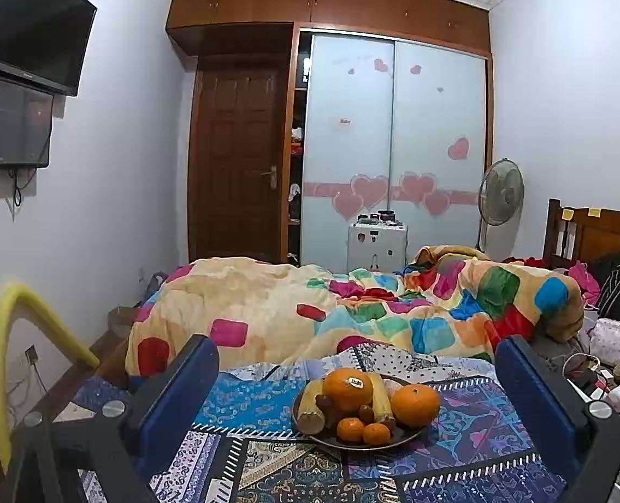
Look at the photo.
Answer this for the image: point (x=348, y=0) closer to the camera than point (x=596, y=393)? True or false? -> False
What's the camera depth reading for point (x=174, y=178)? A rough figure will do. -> Approximately 2.7 meters.
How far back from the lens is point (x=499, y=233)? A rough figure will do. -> Somewhere near 2.1 meters.
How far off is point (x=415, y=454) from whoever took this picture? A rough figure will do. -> Roughly 0.3 meters from the viewpoint.
